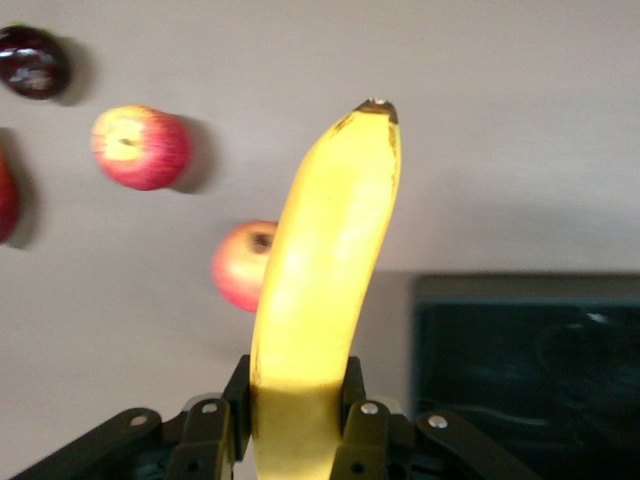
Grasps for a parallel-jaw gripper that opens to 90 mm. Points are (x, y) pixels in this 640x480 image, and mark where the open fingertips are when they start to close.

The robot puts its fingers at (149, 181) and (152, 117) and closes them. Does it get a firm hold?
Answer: No

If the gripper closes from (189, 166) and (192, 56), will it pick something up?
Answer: No

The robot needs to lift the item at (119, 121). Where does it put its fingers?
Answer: [[147, 201], [154, 96]]

